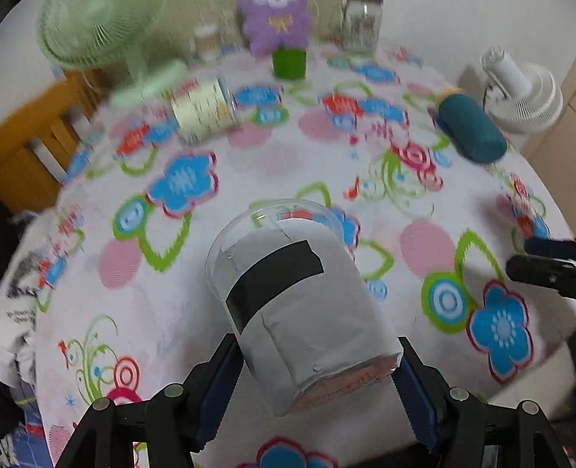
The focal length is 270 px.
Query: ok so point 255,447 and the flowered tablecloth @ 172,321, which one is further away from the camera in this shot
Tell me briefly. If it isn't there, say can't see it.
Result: The flowered tablecloth @ 172,321 is further.
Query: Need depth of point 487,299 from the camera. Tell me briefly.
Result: Depth: 0.184 meters.
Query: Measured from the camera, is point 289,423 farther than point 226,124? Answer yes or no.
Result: no
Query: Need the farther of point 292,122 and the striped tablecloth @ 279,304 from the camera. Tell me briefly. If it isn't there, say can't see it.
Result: can't see it
